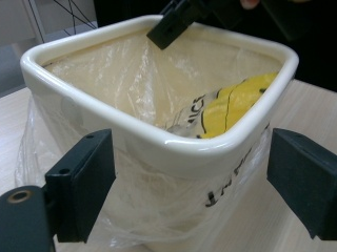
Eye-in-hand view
range to the point at (213, 227) = 23.0 cm.
the point at (3, 116) z-depth = 36.0 cm.
the point at (106, 87) depth = 22.1 cm.
depth to the point at (94, 194) = 8.1 cm.
farther item, the point at (304, 86) vs the point at (106, 12) = The point at (106, 12).
distance camera to the point at (93, 165) = 7.9 cm.
